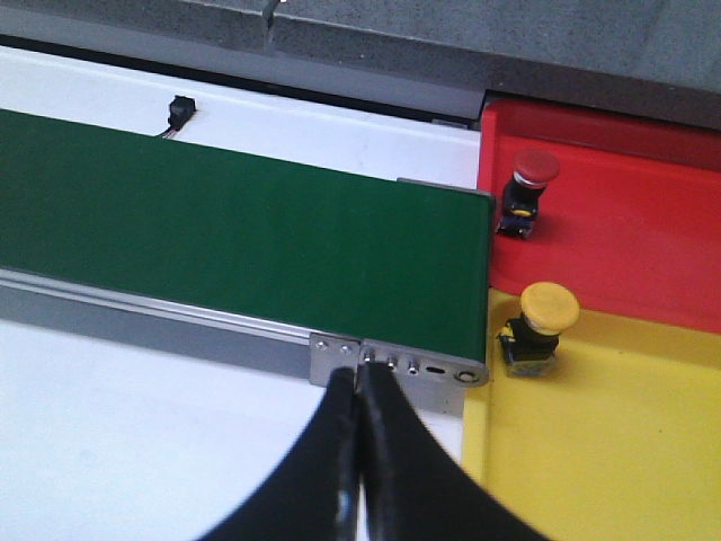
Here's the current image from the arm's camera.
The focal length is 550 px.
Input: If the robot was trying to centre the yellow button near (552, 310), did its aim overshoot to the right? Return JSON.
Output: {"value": "no"}
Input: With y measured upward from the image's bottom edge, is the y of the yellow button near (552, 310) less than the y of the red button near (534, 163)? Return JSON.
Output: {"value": "yes"}
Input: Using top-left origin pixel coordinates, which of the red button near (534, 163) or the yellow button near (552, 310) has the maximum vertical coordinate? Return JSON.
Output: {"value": "the yellow button"}
